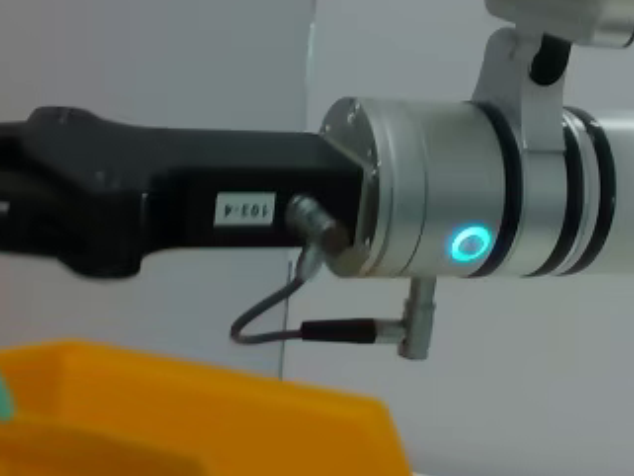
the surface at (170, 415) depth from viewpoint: 22.8 inches
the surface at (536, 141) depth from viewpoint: 16.1 inches
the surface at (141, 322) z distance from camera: 29.9 inches
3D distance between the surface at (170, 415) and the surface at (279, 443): 2.4 inches
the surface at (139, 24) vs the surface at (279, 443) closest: The surface at (279, 443)
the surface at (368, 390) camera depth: 36.3 inches
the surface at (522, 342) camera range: 34.6 inches
